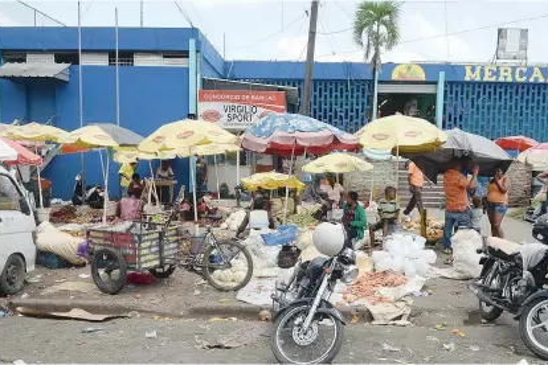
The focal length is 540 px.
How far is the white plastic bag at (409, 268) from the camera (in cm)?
801.6
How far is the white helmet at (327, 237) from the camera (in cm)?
491.0
